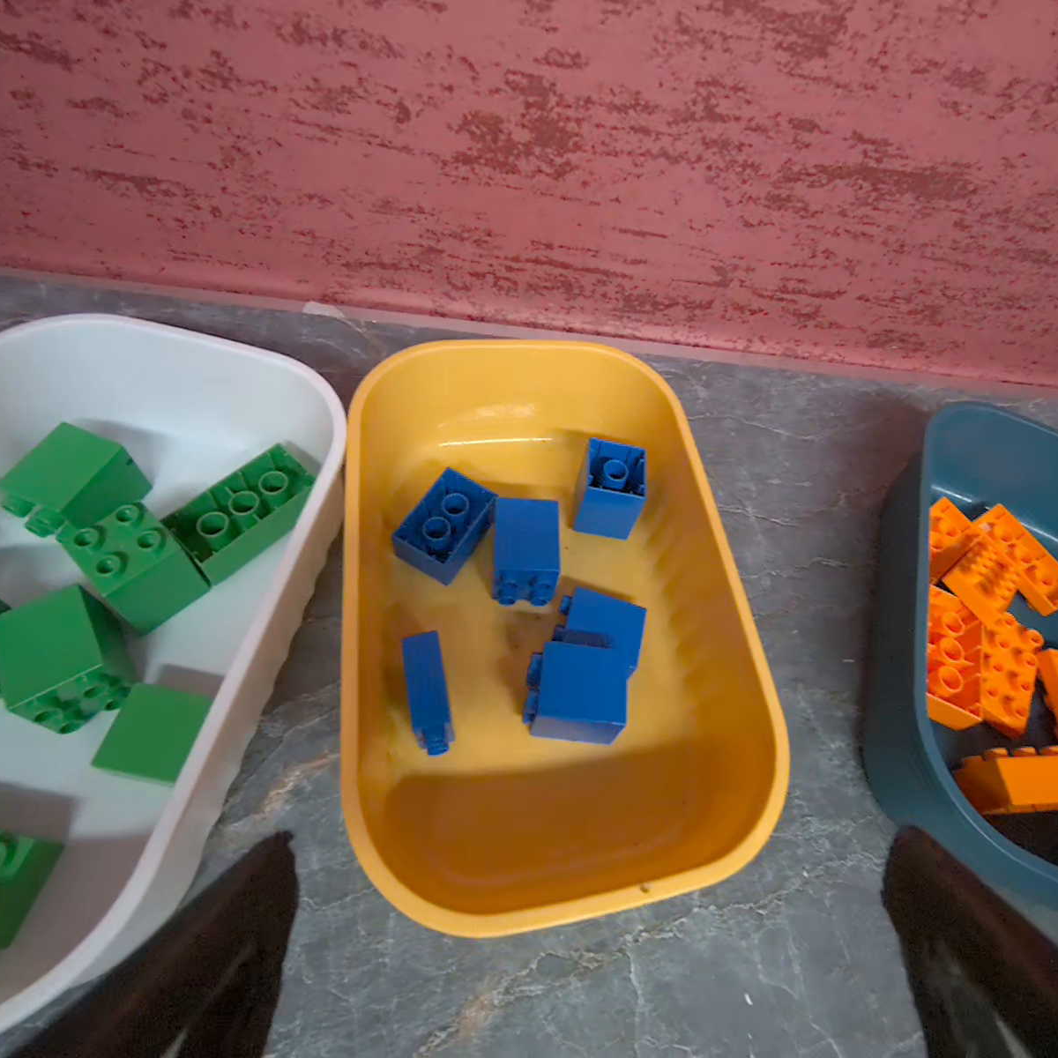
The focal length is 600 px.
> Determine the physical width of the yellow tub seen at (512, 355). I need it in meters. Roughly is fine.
approx. 0.16 meters
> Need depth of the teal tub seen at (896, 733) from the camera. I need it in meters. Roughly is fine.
approx. 0.26 meters
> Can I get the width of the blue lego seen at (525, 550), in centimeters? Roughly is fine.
approx. 3 centimeters
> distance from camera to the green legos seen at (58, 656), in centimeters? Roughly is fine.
approx. 23 centimeters
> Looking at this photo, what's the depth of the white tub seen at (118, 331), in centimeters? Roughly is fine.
approx. 28 centimeters
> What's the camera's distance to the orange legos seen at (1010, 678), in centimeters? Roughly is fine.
approx. 33 centimeters
